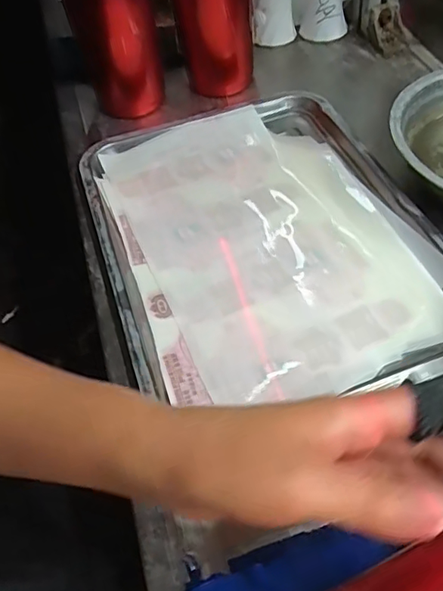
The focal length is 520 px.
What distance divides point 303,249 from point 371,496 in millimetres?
270

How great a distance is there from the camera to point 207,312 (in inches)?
15.82

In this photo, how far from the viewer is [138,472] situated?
0.227 meters

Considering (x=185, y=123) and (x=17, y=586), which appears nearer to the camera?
(x=17, y=586)

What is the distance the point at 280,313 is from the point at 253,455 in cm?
20.2

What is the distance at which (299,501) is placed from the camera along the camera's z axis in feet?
0.637

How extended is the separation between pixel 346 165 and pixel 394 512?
0.382 m

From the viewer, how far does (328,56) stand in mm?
640

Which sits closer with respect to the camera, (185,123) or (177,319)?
(177,319)

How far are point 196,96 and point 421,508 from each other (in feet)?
1.712

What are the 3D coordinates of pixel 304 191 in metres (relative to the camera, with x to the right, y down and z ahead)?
(0.076, -0.095, 0.471)

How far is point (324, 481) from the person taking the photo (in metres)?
0.193

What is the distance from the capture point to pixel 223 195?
1.577ft

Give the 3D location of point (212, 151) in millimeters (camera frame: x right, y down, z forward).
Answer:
(-9, -142, 514)

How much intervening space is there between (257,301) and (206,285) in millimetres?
44

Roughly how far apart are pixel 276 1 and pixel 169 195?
317mm

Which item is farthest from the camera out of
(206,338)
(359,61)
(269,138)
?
(359,61)

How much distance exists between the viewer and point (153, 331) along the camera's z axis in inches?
15.54

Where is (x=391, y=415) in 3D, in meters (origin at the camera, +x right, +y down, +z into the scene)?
(0.073, 0.051, 0.221)

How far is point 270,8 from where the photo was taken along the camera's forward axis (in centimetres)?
62.4

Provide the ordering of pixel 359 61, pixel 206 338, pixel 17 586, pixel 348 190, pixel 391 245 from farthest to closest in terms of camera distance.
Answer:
pixel 359 61
pixel 348 190
pixel 391 245
pixel 206 338
pixel 17 586

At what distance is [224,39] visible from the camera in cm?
58.5

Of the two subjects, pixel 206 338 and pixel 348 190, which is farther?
pixel 348 190
